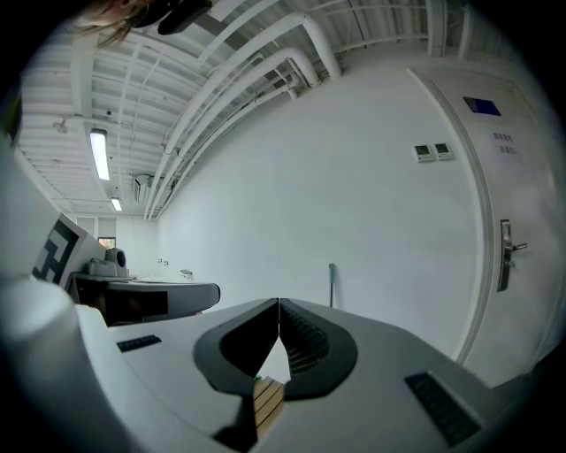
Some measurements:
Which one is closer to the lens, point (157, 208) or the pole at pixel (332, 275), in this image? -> the pole at pixel (332, 275)
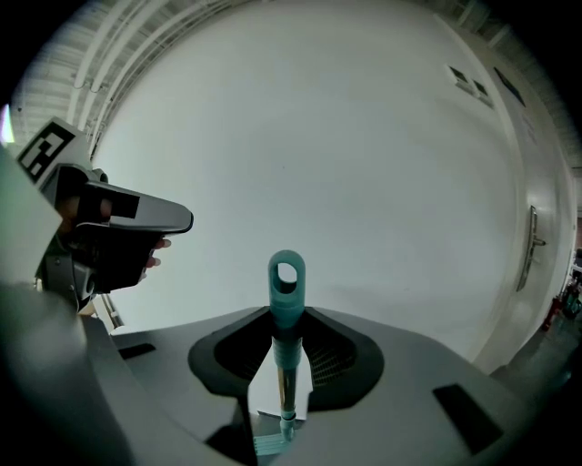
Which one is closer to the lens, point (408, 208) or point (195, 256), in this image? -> point (408, 208)
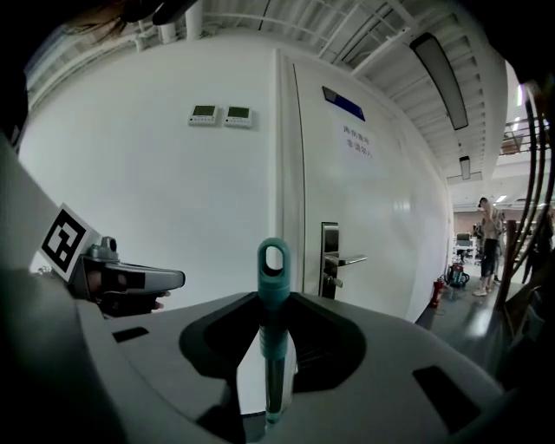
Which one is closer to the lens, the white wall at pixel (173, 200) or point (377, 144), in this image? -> the white wall at pixel (173, 200)
